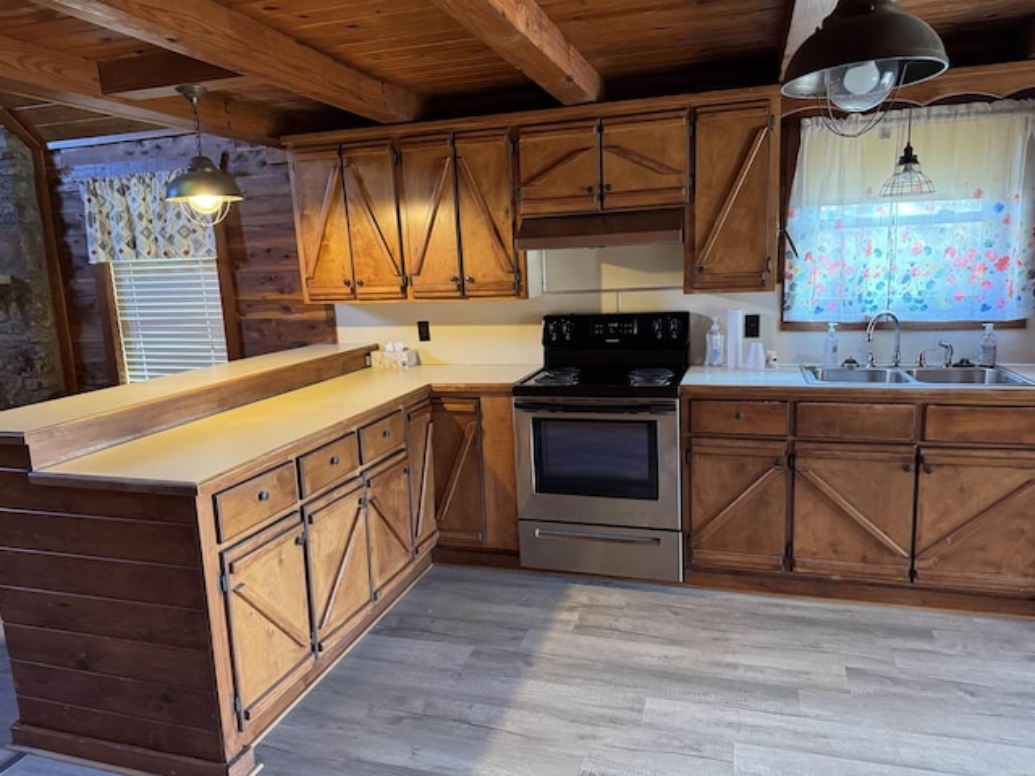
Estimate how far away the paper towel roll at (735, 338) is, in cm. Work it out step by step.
Opposite edges: (735, 309), (735, 368)
Actual size: about 29.5 cm
Apparent size = 368 - 309 = 59 px
Focal length: about 710 px
Depth = focal length * actual size / apparent size = 710 * 29.5 / 59 = 355.0 cm
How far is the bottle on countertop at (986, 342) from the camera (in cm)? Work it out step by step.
Opposite edges: (990, 322), (987, 367)
Actual size: about 20.5 cm
Apparent size = sqrt((990 - 987)^2 + (367 - 322)^2) = 45 px
Depth = focal length * actual size / apparent size = 710 * 20.5 / 45 = 323.4 cm
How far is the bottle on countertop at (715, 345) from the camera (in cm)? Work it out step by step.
Opposite edges: (715, 318), (714, 366)
Actual size: about 24.0 cm
Apparent size = sqrt((715 - 714)^2 + (366 - 318)^2) = 48 px
Depth = focal length * actual size / apparent size = 710 * 24.0 / 48 = 355.0 cm
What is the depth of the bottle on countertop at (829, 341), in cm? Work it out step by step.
Opposite edges: (831, 322), (829, 366)
Actual size: about 21.6 cm
Apparent size = sqrt((831 - 829)^2 + (366 - 322)^2) = 44 px
Depth = focal length * actual size / apparent size = 710 * 21.6 / 44 = 348.5 cm
